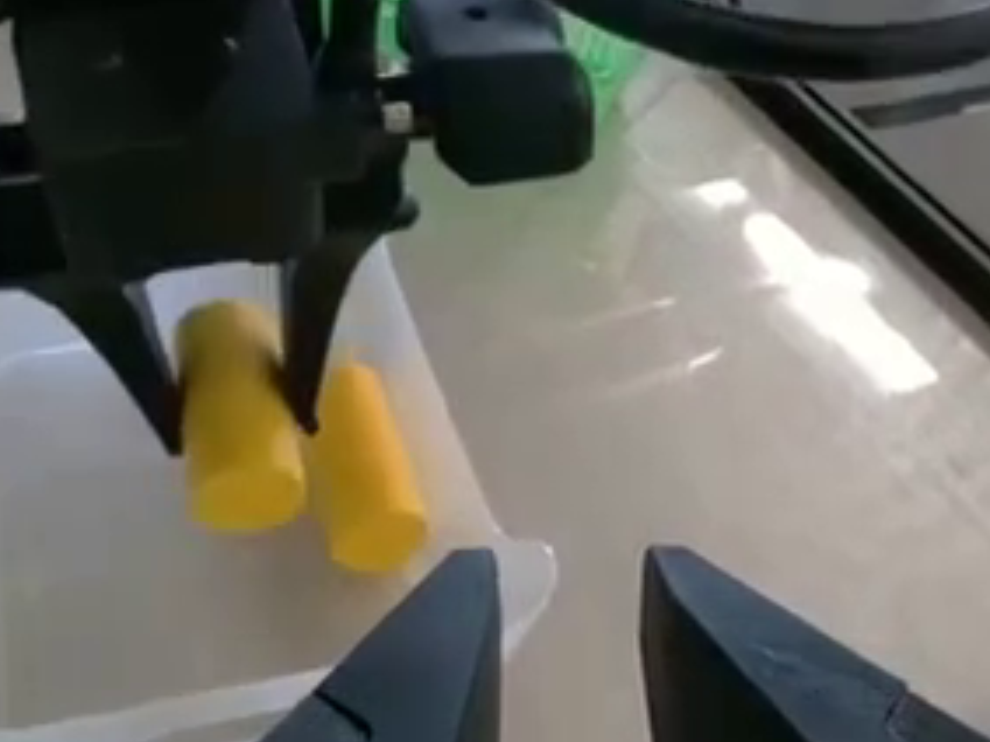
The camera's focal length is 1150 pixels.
Q: In the real world, how wide is the yellow cylinder block at x=239, y=435? Roughly is fine. Use a full sentence.
A: The width across the yellow cylinder block at x=239, y=435 works out to 3 cm.
Q: Camera distance of the yellow cylinder block at x=239, y=435? Roughly is fine. Use a full sentence.
A: From the lens, the yellow cylinder block at x=239, y=435 is about 30 cm away.
